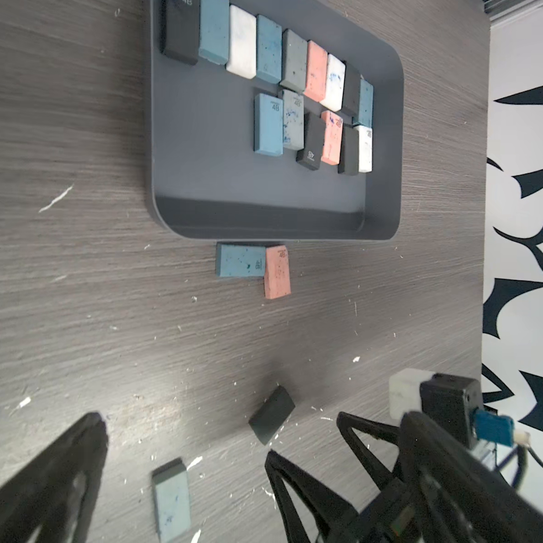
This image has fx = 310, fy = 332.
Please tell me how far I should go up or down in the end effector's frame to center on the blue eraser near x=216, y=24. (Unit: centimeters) It's 13 centimeters up in the gripper's frame.
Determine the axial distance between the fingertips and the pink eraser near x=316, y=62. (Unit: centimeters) 28 centimeters.
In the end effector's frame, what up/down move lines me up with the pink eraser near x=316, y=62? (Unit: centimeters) It's 11 centimeters up in the gripper's frame.
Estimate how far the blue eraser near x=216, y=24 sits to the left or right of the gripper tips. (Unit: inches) Left by 1 inch.
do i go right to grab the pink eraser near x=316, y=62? Yes.
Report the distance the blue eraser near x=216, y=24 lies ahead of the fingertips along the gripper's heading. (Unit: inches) 9 inches.
